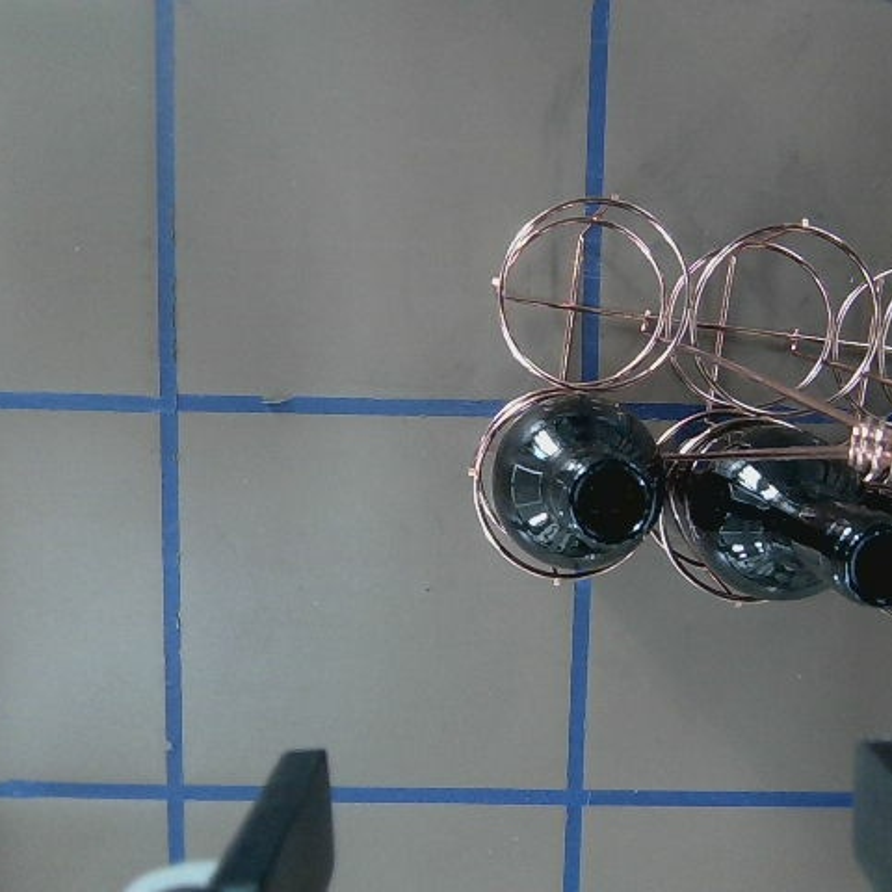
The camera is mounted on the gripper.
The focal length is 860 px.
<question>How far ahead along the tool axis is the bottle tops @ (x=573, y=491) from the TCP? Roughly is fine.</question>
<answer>It's 4 in.</answer>
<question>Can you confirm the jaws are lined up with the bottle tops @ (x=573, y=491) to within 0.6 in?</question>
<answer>nope</answer>
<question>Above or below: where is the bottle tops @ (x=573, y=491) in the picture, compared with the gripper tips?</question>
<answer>In the picture, the bottle tops @ (x=573, y=491) is above the gripper tips.</answer>
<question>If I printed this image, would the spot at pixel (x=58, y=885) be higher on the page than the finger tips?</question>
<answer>Nope.</answer>
